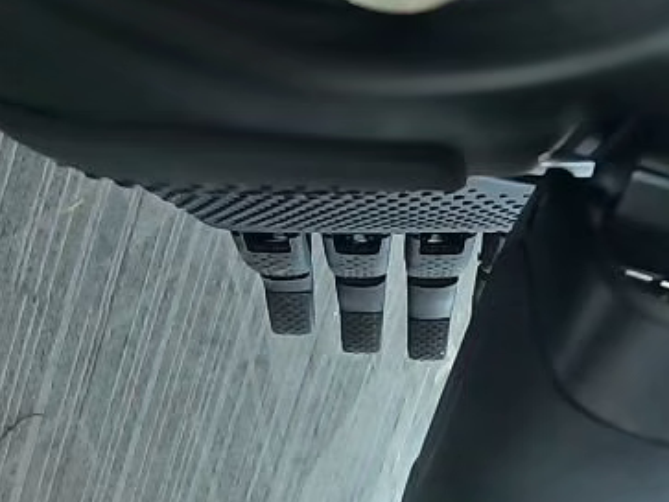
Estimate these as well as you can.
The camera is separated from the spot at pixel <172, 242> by 80.4 cm.
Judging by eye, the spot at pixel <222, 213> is 10.7 cm from the camera.
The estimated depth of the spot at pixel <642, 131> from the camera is 5.6 cm.
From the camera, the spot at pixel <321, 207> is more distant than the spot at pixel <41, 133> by 3.5 cm.
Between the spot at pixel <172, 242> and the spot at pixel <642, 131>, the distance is 78.8 cm.
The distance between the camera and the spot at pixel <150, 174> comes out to 7.4 cm.
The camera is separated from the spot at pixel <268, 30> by 5.7 cm.
